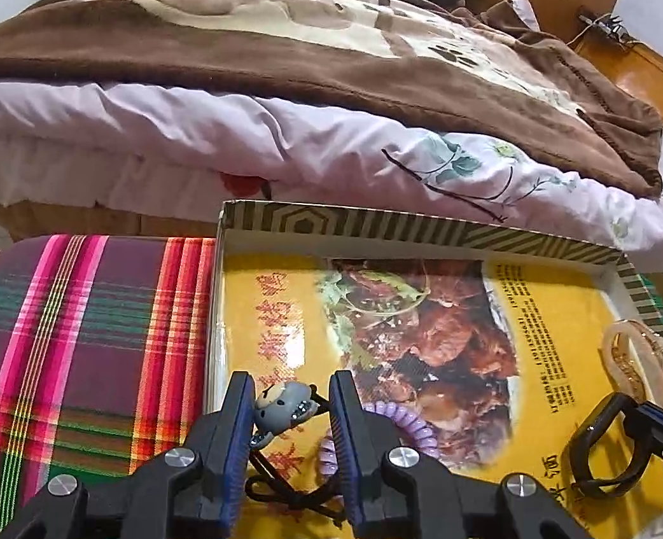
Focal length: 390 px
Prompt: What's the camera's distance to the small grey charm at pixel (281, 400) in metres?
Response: 0.124 m

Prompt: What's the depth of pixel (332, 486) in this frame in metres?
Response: 0.136 m

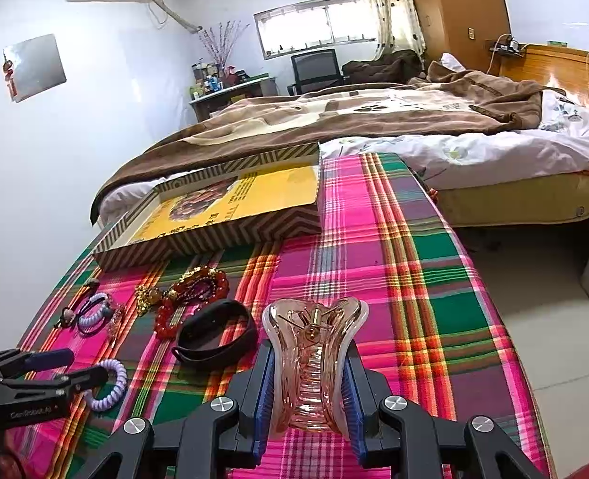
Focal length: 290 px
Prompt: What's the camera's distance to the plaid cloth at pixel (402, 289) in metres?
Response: 0.208 m

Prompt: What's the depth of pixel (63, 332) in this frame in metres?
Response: 0.267 m

